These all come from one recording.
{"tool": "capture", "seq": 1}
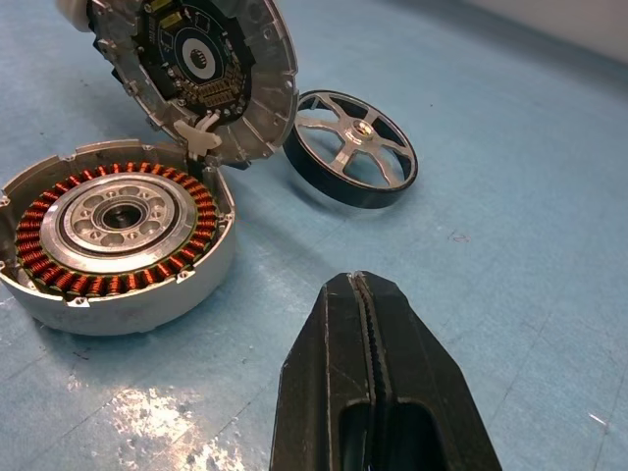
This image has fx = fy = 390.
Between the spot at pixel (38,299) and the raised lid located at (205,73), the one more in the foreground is the spot at pixel (38,299).
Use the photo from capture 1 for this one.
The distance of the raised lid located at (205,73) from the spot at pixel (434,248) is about 14.4 centimetres.
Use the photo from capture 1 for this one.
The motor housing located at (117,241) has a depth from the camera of 15.9 centimetres.
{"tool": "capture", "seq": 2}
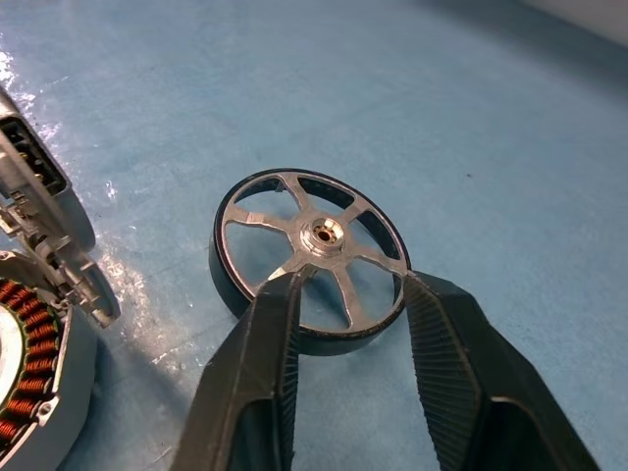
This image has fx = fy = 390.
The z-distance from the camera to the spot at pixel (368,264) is 18.1 centimetres.
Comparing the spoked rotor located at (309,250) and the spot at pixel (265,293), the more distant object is the spoked rotor located at (309,250).
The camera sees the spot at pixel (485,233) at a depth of 20.4 centimetres.
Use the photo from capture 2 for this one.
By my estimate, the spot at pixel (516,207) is 21.8 centimetres from the camera.
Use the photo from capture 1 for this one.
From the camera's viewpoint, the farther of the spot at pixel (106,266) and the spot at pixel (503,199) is the spot at pixel (503,199).
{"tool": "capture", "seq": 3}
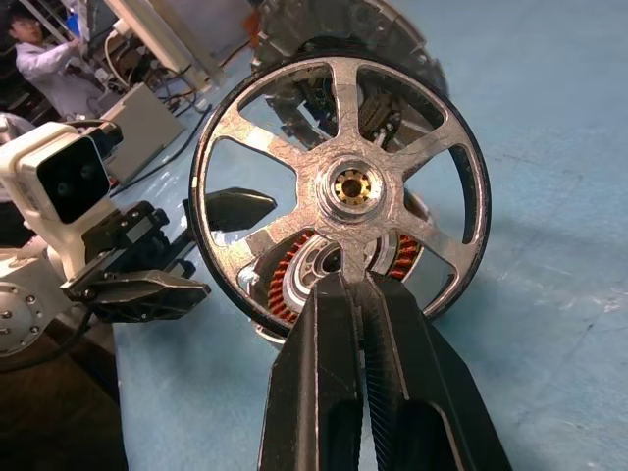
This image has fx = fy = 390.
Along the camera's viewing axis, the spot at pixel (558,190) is 17.1 centimetres out.
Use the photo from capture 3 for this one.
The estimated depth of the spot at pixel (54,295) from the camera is 26.6 centimetres.
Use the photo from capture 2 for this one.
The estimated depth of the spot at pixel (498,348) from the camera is 6.7 centimetres.
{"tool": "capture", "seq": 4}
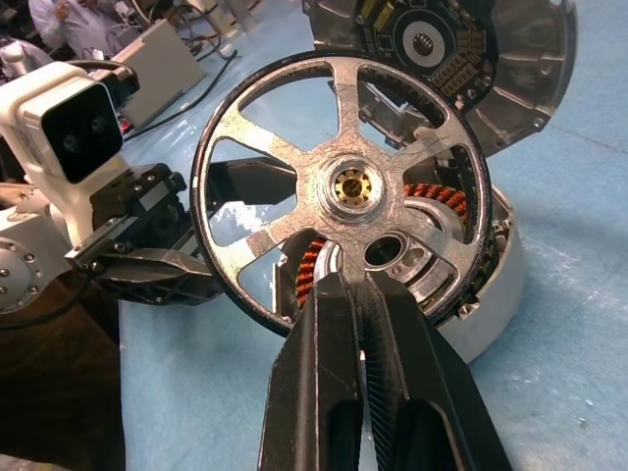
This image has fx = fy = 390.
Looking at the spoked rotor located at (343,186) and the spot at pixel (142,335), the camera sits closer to the spoked rotor located at (343,186).
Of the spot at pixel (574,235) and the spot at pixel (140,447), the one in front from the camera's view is the spot at pixel (574,235).
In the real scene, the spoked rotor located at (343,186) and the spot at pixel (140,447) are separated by 17.4 centimetres, point to point.
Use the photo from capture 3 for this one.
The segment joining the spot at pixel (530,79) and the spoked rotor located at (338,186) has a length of 20.9 centimetres.
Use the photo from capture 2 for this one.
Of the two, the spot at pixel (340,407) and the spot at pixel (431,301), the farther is the spot at pixel (340,407).
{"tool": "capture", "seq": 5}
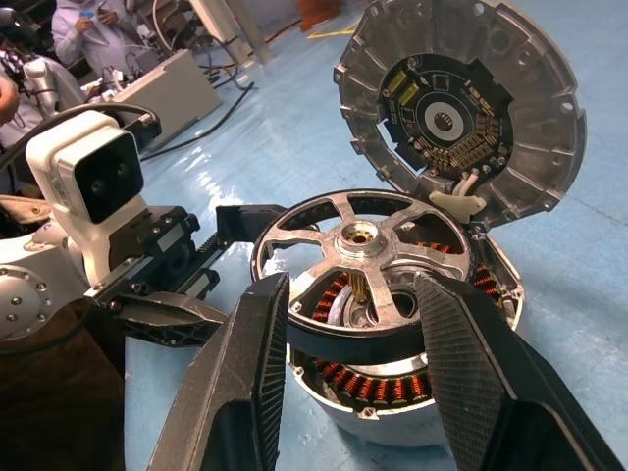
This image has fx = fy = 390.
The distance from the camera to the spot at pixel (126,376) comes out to 25.8 centimetres.
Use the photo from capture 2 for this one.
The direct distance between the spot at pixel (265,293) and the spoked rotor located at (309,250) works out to 5.9 centimetres.
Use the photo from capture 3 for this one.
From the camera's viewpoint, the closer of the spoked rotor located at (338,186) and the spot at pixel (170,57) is the spoked rotor located at (338,186).
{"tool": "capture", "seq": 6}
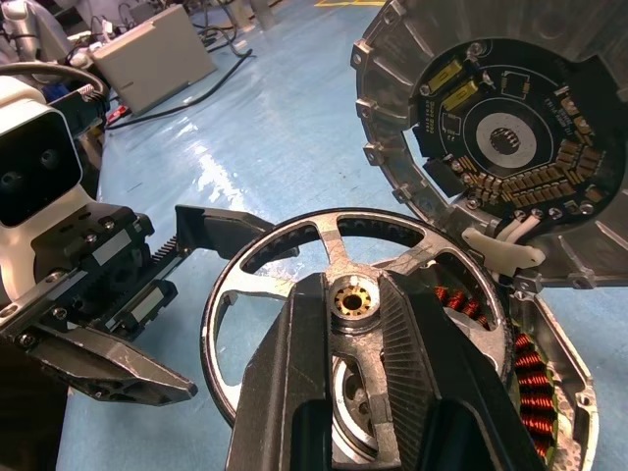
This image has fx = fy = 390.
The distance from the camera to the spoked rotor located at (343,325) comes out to 10.0 centimetres.
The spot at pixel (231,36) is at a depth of 84.3 centimetres.
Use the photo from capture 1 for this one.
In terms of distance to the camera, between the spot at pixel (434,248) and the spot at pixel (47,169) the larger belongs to the spot at pixel (434,248).
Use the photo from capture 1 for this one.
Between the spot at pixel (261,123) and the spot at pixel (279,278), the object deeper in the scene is the spot at pixel (279,278).
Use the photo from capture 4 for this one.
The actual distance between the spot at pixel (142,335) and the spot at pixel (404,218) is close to 21.0 centimetres.
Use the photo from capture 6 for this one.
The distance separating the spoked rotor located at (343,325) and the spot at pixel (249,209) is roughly 20.4 centimetres.
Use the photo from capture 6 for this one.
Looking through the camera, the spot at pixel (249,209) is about 29.2 centimetres away.
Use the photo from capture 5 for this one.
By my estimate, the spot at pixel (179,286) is 22.4 centimetres from the camera.
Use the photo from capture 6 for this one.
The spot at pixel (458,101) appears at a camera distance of 9.9 centimetres.
